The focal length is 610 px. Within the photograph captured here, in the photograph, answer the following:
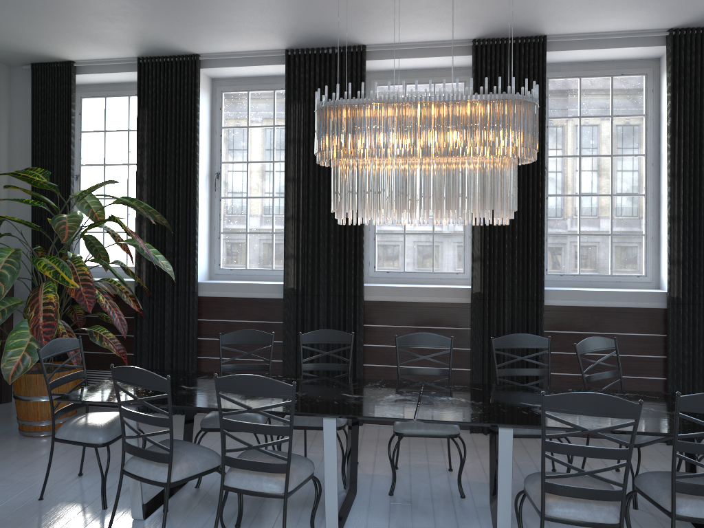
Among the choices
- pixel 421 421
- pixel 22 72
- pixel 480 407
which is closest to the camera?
pixel 421 421

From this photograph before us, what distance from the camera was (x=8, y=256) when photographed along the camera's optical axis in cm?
461

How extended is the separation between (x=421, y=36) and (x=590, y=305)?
2.62 metres

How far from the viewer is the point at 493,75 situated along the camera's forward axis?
16.7 feet

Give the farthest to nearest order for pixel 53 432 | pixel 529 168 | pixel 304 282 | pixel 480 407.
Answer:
pixel 304 282 → pixel 529 168 → pixel 53 432 → pixel 480 407

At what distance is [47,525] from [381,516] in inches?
73.1

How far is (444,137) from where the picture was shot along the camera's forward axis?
3.25 meters

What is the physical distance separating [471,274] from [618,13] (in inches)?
89.9

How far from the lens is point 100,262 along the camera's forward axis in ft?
16.5

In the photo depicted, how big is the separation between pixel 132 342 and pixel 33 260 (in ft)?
4.82

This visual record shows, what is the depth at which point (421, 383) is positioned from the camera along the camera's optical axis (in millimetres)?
3843

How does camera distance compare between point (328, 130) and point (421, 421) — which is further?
point (328, 130)

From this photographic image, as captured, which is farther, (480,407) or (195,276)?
(195,276)

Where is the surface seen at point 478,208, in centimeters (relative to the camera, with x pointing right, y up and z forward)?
(68, 17, 329)

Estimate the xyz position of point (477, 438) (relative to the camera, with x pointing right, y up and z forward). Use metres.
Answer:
(1.02, -1.62, 4.95)

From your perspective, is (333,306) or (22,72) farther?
(22,72)

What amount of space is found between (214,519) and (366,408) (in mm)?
1128

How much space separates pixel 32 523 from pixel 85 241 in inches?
105

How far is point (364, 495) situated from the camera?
150 inches

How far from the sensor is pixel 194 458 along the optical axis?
10.4 ft

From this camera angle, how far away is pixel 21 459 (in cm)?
439

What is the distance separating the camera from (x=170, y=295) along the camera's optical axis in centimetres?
560

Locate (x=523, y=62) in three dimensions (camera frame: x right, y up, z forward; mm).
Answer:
(1420, 1468, 5043)
